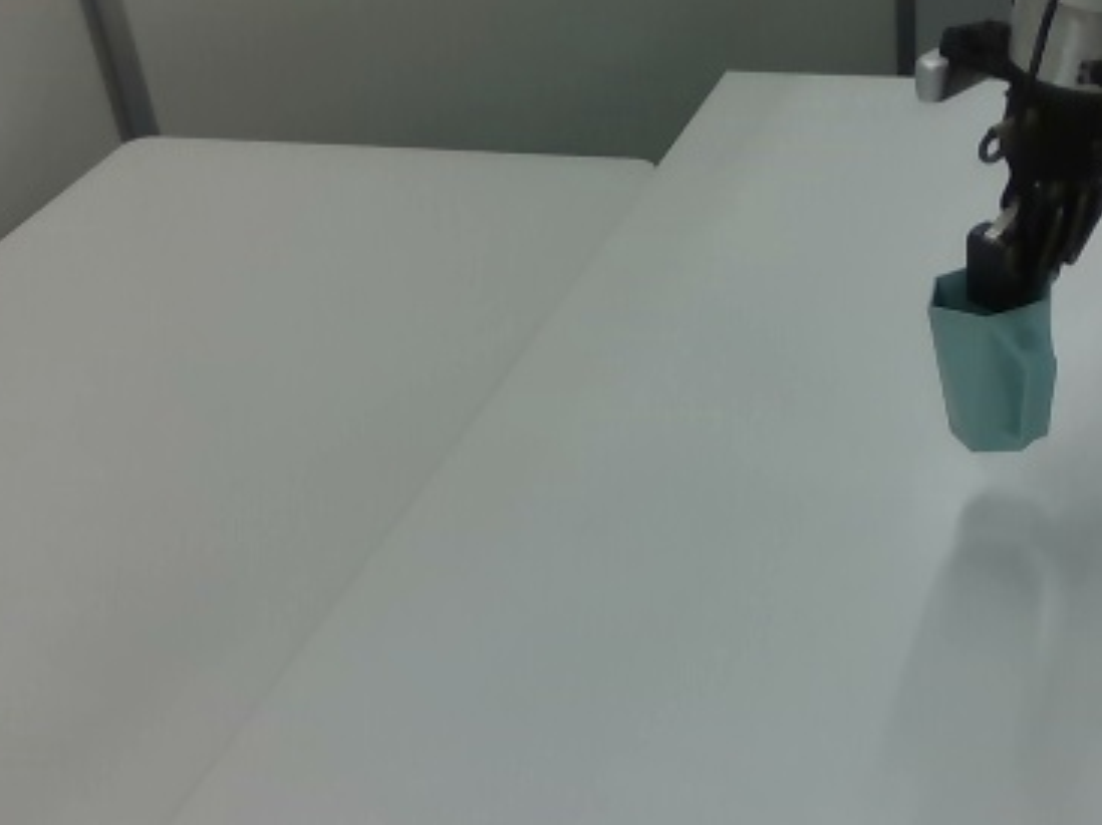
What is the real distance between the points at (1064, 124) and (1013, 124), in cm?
3.6
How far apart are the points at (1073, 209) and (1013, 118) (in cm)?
8.0
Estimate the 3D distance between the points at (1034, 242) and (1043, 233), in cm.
1.8
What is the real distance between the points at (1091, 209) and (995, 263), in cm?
9.2
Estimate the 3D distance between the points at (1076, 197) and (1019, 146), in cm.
6.3
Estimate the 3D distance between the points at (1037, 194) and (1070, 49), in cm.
9.7
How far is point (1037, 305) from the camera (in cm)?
120.2
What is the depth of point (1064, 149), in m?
1.089
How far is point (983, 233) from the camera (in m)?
1.120
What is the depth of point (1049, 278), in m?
1.190
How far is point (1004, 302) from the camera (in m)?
1.189
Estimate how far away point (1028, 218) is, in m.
1.124
